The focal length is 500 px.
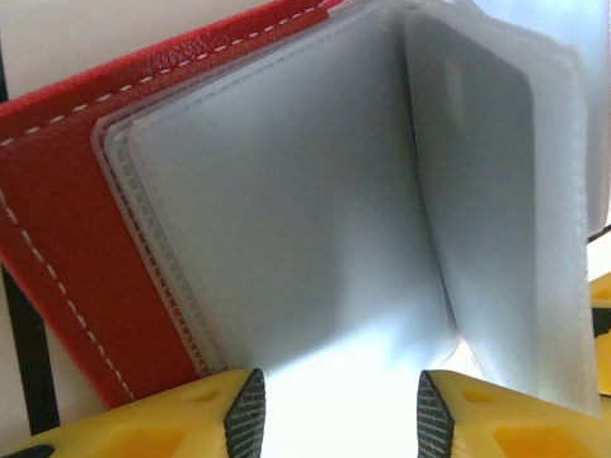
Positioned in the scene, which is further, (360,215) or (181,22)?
(360,215)

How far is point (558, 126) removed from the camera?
65 mm

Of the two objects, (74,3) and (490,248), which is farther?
(490,248)

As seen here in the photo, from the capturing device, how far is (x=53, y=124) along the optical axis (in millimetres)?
64

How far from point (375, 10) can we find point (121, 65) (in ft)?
0.157

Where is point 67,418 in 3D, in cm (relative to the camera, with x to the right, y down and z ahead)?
(-3.7, 2.9, 8.0)

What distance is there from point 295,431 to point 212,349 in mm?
35

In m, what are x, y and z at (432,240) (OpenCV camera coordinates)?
(0.031, 0.003, 0.123)

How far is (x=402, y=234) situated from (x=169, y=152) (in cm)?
6.1

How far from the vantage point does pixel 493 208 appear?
8.7 centimetres

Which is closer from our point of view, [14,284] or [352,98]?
[14,284]

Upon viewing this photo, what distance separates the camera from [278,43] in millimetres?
81

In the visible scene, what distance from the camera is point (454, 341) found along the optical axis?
0.144m

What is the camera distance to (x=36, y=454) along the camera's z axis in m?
0.064

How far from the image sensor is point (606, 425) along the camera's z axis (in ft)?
0.219

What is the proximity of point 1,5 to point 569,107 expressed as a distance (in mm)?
72

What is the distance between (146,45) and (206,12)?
11 mm

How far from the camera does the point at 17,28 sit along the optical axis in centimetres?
6.3

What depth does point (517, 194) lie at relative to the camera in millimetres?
78

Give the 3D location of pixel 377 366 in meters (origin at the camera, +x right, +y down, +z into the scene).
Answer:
(0.018, 0.034, 0.124)

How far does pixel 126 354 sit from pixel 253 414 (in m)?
0.025
